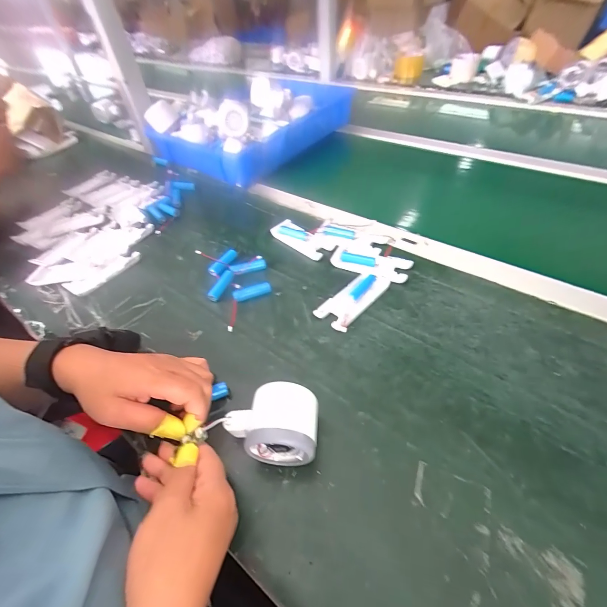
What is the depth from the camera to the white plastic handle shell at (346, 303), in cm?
40.9
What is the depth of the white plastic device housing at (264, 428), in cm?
28.3
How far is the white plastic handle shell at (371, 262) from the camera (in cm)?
45.0
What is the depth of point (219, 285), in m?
0.434
